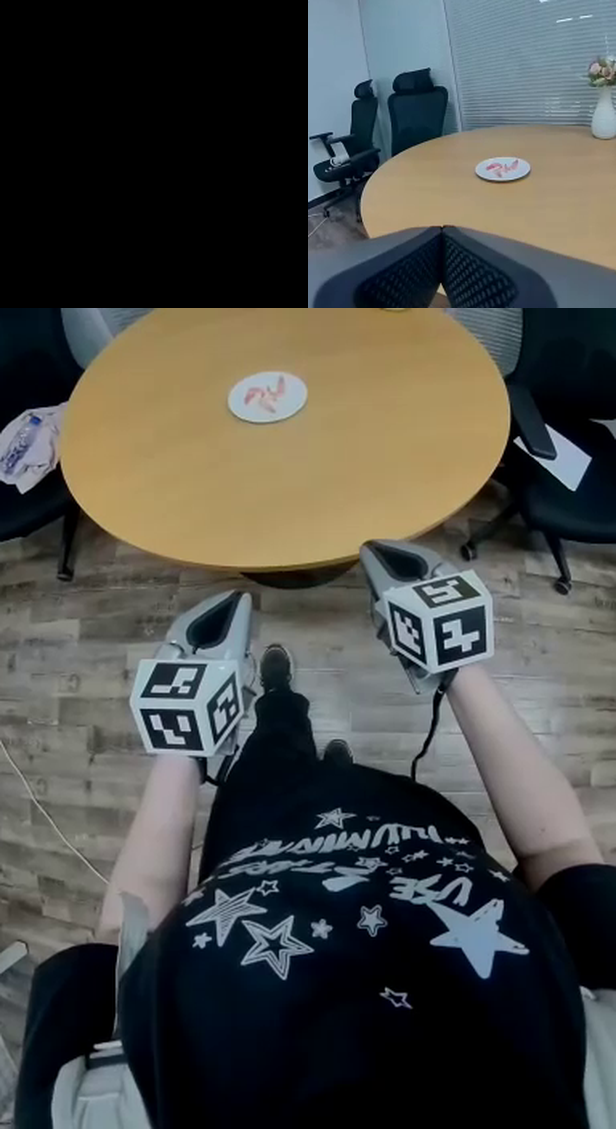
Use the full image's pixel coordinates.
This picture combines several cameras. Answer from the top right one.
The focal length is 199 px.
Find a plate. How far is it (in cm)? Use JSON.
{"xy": [503, 170], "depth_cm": 54.4}
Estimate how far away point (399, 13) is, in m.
1.516
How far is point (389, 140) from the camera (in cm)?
202.7
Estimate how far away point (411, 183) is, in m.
0.552
